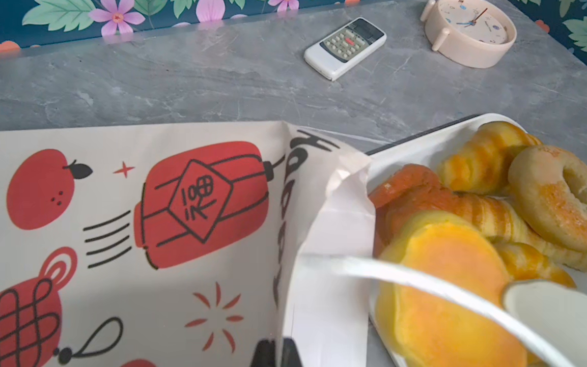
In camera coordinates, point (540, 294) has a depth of 7 inches.
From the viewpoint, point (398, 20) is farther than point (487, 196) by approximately 7 inches.
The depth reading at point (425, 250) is 7 inches.
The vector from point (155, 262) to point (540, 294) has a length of 7 inches.
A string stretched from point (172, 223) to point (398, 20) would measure 20 inches.
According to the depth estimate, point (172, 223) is 7 inches from the camera.
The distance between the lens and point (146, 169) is 8 inches.
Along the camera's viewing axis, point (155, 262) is 6 inches out.
